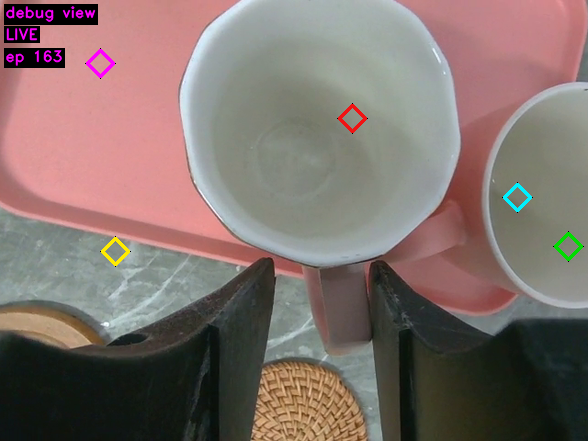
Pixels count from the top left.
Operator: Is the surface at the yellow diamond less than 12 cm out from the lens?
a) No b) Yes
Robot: a
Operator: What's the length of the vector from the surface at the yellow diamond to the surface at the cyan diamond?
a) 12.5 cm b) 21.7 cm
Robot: b
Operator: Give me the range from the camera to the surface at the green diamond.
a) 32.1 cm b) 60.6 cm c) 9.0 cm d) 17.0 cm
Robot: d
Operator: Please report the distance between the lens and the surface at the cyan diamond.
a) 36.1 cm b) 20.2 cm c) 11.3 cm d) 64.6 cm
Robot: b
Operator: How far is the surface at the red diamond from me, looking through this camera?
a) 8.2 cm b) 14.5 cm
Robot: b
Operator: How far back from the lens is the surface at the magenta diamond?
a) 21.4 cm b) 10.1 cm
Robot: a
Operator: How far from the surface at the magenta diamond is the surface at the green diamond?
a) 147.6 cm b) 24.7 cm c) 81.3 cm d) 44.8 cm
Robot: b
